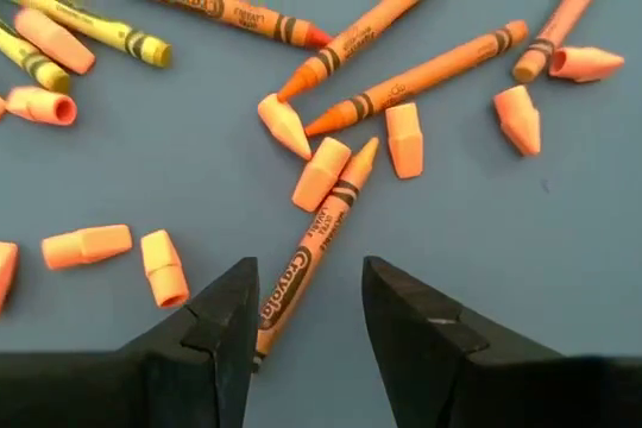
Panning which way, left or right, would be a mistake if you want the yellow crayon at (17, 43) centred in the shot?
Right.
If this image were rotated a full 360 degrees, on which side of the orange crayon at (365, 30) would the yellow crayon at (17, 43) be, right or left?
Left.
